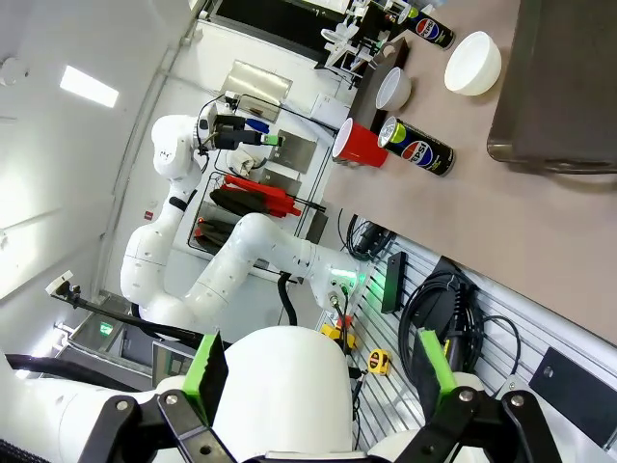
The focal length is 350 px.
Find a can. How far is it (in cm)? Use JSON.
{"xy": [401, 139], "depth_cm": 47.6}
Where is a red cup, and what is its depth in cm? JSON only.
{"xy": [357, 142], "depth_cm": 75.4}
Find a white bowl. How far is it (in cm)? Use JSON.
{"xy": [474, 65], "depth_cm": 42.4}
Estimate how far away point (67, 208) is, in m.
2.786
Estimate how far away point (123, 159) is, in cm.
393.4
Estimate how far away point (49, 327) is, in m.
2.930
